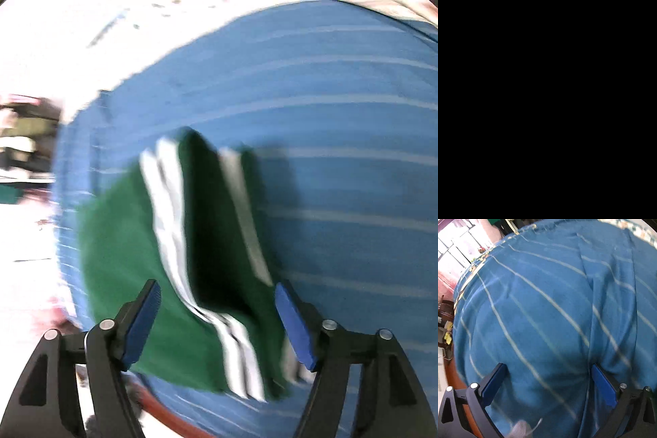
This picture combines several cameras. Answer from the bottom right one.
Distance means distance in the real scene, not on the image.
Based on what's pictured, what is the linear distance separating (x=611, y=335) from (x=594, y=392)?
2.62 inches

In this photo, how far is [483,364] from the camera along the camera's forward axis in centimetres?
12.3

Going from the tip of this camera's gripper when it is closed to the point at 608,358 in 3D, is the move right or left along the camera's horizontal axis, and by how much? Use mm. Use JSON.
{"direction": "right", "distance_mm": 67}

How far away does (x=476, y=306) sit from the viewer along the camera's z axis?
6.55 inches

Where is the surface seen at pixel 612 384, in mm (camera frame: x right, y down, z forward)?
(54, 45, 63)

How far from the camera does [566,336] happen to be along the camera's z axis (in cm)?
11.0

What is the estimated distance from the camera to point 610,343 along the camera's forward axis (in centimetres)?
9.9

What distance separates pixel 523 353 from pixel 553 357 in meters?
0.035

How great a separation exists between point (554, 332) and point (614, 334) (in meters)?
0.070

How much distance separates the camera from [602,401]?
82 mm

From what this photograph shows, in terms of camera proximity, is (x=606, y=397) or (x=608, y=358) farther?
(x=608, y=358)

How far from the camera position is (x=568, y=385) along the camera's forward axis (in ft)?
0.330

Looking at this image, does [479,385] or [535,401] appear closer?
[479,385]

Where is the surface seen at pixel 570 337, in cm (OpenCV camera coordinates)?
(2.4, 1.0, 10.9)

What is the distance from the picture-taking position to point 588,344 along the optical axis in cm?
10.6

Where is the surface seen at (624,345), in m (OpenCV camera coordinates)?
(0.087, 0.017, 0.091)

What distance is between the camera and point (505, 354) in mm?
120

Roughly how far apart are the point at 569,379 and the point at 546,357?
36mm

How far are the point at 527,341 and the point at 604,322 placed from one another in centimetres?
9.1

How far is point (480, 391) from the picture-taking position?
57 mm

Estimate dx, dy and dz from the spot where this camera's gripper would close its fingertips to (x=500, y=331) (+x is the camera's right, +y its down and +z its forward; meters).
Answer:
(-0.063, -0.038, 0.002)

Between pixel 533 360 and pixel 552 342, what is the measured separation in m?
0.029

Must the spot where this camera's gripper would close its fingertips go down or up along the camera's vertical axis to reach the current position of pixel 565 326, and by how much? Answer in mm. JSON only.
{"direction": "up", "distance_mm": 44}

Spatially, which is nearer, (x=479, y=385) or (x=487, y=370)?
(x=479, y=385)

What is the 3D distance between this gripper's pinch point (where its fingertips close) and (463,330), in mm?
171
